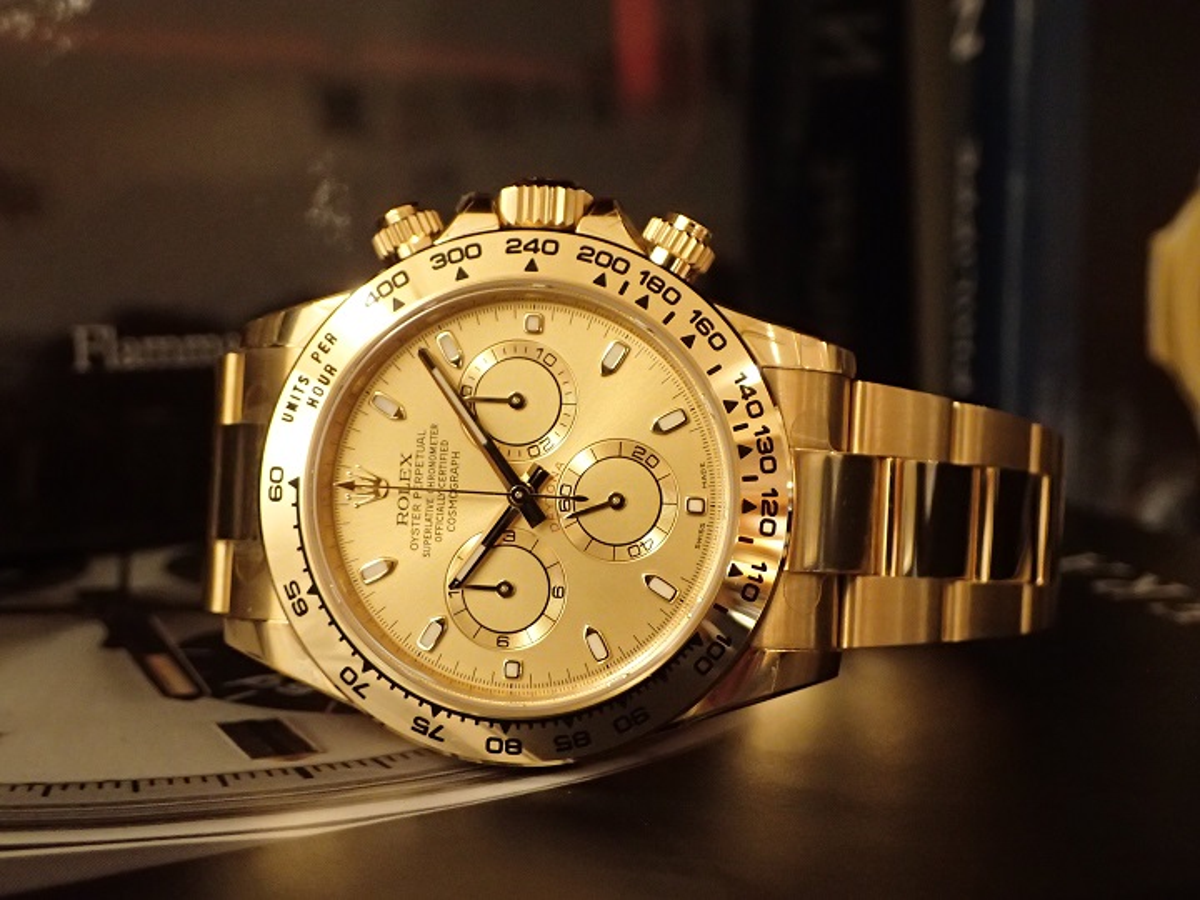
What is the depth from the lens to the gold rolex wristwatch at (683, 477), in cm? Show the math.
Edges: (210, 477), (1060, 471)
Actual size across the line of sight ~ 7.3 cm
Apparent size = sqrt((1060 - 210)**2 + (477 - 471)**2) = 850 px
Focal length ~ 1970 px
Distance = focal length * actual size / apparent size = 1970 * 7.3 / 850 = 16.9 cm
